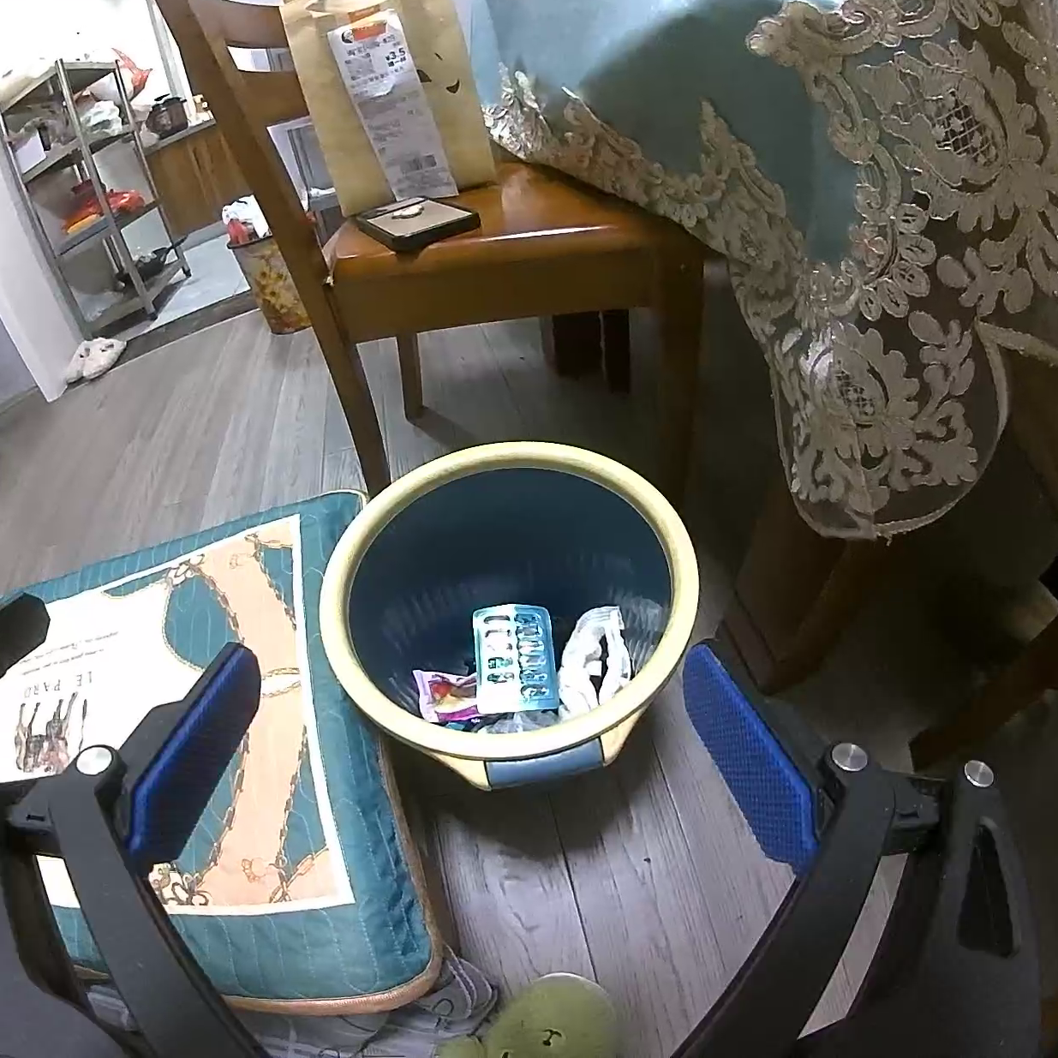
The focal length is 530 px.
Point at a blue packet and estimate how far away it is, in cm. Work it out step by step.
Location: (513, 638)
Edges: (475, 661), (554, 656)
Apparent span = sqrt((554 - 475)**2 + (661 - 656)**2) = 79 px
Actual span ~ 6.8 cm
Depth = focal length * actual span / apparent span = 530 * 6.8 / 79 = 45.6 cm
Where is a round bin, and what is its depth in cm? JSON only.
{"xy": [552, 526], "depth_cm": 46.9}
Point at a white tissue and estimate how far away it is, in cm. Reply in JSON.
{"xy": [580, 661], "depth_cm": 48.1}
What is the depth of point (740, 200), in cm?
28.3
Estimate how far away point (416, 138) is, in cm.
46.5
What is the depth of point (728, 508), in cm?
68.9
